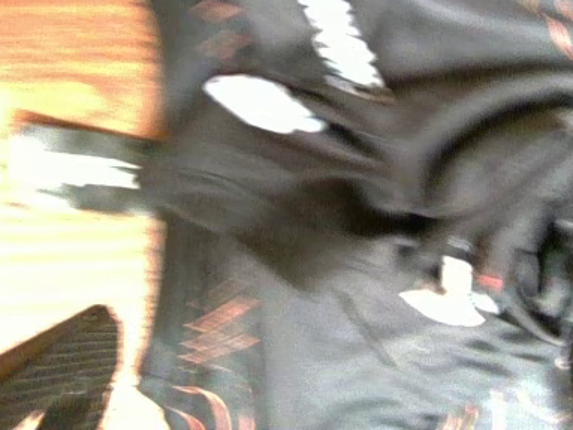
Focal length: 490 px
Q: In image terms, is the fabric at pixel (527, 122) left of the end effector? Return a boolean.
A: False
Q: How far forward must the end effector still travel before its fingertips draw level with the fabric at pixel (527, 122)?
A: 9.2 centimeters
